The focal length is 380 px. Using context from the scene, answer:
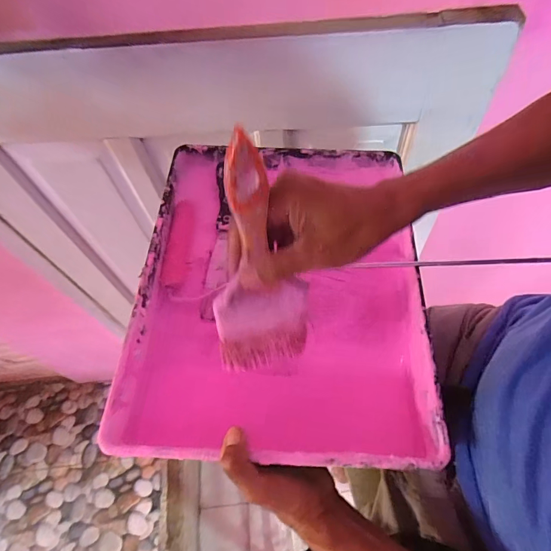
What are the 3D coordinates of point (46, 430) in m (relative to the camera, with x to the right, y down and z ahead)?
(-1.141, 0.774, 1.917)

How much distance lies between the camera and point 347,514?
1.014 ft

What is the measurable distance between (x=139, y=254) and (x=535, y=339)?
75.6cm

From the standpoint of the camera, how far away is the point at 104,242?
0.812 meters

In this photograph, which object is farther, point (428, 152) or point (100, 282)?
point (100, 282)

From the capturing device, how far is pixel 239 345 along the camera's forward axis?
0.312 meters

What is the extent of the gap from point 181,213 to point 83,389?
6.180 ft

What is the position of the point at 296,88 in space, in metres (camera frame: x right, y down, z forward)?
(0.028, -0.247, 0.506)

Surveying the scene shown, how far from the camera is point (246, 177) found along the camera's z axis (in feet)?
0.726

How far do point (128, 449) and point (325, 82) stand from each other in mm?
468

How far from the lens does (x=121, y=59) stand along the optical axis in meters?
0.462

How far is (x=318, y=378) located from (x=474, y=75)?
41.6 cm

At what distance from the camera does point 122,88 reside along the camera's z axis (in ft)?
1.621

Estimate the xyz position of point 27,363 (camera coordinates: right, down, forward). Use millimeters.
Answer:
(-1141, 406, 1769)

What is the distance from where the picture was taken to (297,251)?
0.827ft

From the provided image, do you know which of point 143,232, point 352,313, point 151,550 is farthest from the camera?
point 151,550

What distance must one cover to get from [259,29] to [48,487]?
2123 millimetres

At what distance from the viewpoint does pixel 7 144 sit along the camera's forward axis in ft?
1.913

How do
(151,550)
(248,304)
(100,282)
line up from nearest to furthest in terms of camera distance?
1. (248,304)
2. (100,282)
3. (151,550)

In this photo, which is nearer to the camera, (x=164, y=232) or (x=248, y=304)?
(x=248, y=304)

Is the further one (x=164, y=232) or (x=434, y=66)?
(x=434, y=66)

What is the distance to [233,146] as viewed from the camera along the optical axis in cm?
21.0

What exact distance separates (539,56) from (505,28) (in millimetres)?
278
